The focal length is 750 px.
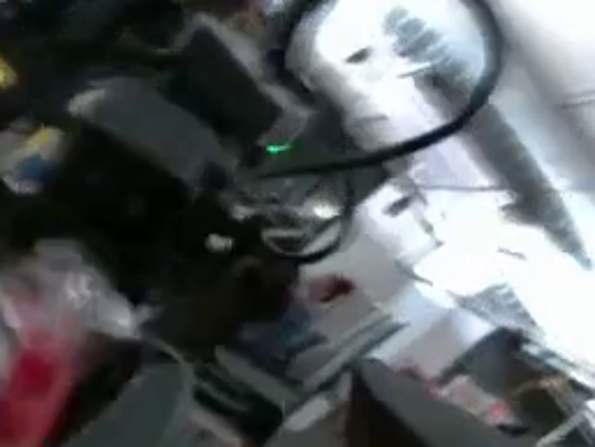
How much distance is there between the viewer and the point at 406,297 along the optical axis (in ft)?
16.833

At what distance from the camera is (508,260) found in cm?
503.4

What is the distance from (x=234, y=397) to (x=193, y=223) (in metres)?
0.063

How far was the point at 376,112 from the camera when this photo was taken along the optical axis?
482.6 centimetres

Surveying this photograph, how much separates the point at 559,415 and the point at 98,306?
16.134ft

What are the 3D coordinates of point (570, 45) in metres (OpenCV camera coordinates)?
(1.276, -0.840, 3.814)

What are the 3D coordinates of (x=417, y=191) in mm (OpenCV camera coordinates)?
(767, -204, 5116)

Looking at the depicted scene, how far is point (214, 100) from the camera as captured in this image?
30.5 cm

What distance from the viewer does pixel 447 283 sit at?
5166 mm

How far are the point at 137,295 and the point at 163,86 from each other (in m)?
0.089

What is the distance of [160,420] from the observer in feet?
0.264

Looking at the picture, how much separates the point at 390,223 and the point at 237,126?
4.818m

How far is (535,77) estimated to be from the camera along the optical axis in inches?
163.24

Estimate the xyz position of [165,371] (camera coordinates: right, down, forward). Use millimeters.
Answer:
(-17, 19, 96)

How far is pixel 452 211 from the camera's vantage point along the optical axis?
509.9cm

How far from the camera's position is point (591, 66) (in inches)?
149.61
